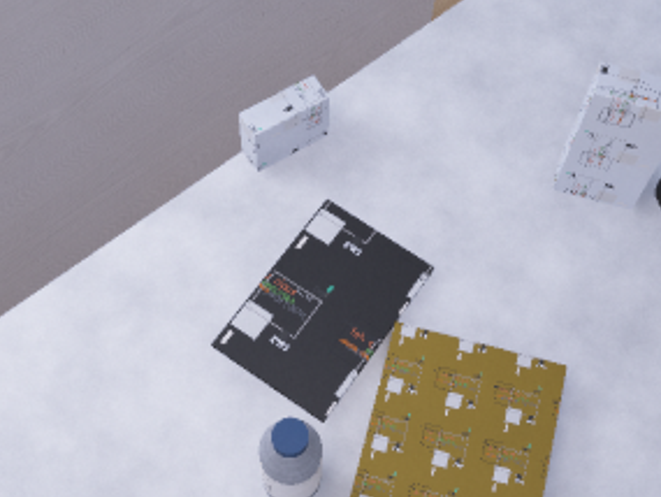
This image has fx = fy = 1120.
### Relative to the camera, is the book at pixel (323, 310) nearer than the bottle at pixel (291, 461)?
nope

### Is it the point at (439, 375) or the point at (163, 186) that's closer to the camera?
the point at (439, 375)

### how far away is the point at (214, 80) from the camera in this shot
172.8 cm

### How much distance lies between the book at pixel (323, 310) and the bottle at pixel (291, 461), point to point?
21.0 cm

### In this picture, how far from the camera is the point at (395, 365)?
105.1 cm

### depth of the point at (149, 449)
104.1 cm

